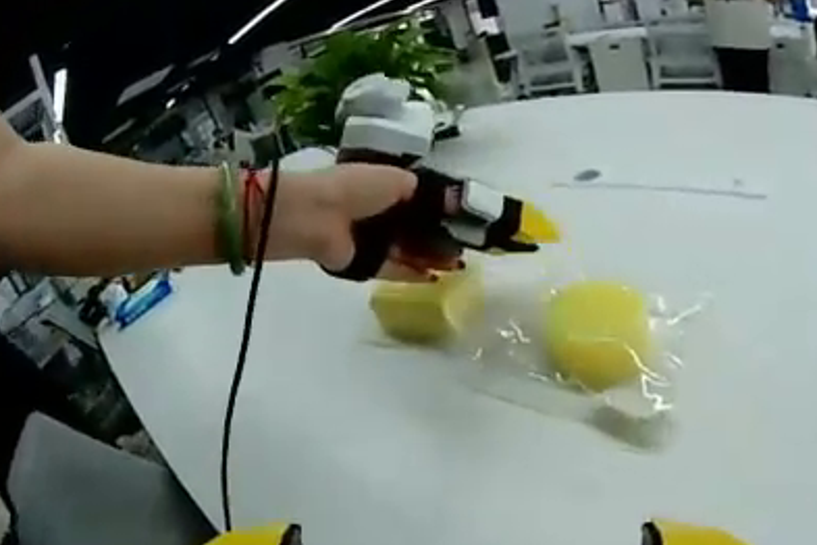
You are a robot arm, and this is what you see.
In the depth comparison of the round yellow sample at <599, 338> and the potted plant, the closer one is the round yellow sample.
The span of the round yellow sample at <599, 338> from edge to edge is 7.3 cm.
